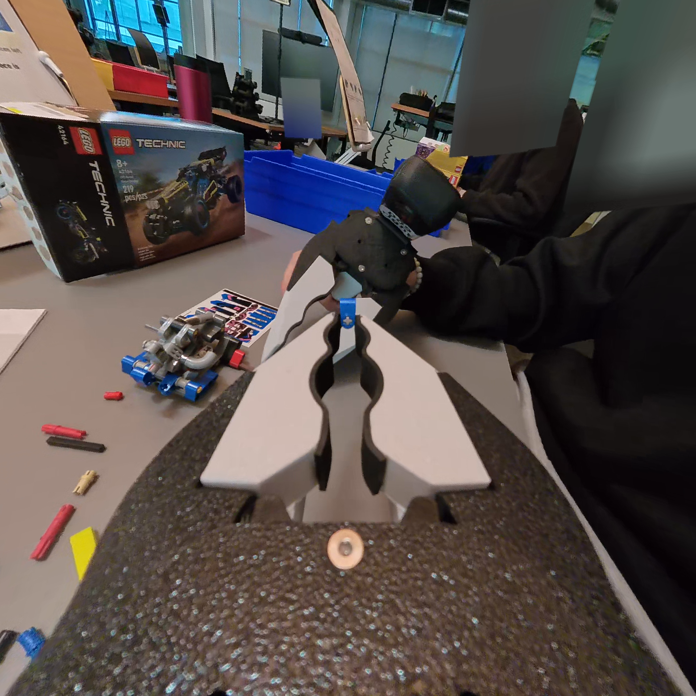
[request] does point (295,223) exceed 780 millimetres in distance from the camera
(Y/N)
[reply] N
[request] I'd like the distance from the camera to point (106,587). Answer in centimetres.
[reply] 4.9 centimetres
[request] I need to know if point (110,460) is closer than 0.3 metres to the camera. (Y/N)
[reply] Y
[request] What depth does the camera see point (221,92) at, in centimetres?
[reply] 309.6 centimetres
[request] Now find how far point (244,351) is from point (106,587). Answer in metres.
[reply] 0.240 metres
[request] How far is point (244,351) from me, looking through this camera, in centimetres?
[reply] 27.8 centimetres
